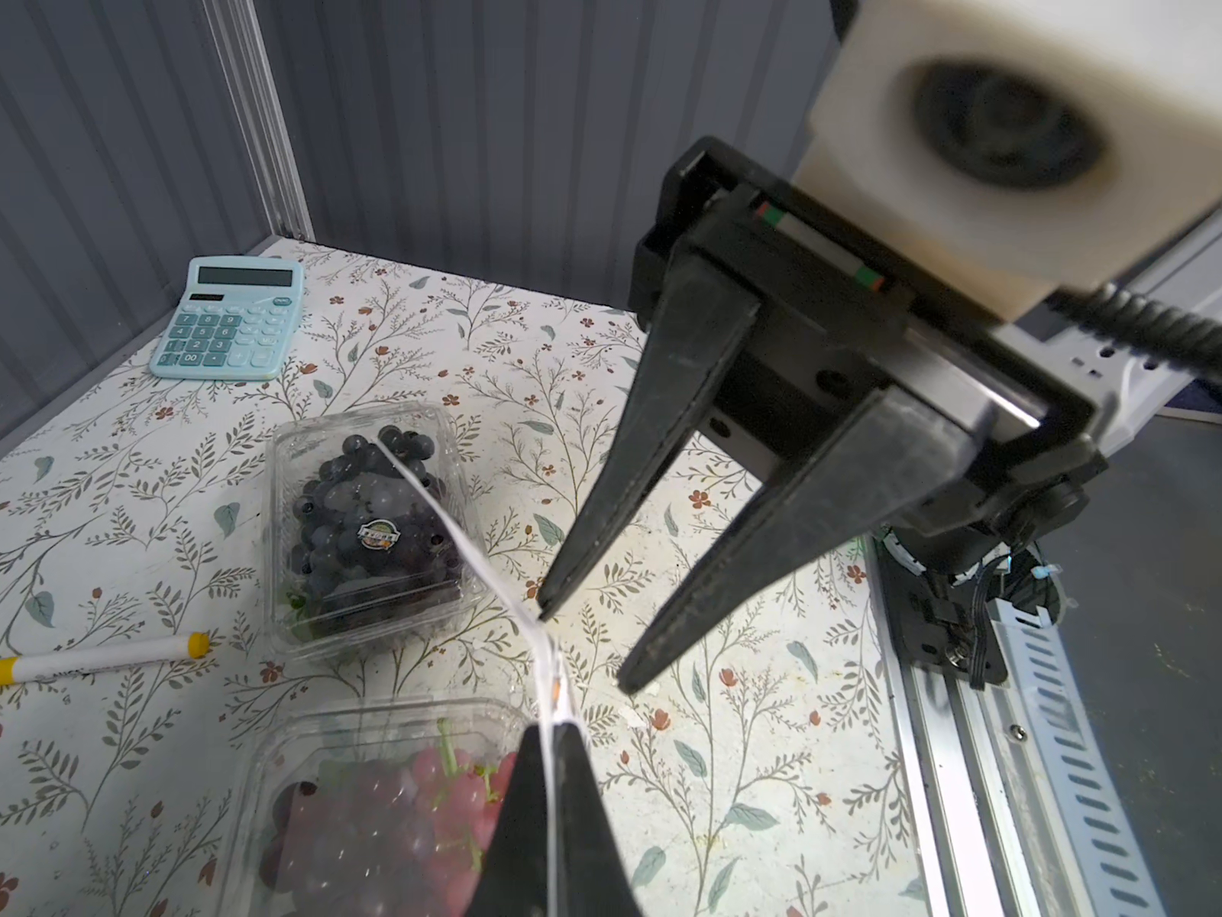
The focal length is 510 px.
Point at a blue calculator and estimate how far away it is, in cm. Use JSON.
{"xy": [234, 322], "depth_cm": 52.4}
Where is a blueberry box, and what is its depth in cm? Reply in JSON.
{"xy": [366, 571], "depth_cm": 31.1}
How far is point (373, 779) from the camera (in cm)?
25.4
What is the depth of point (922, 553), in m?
0.396
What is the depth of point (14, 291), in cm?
44.8
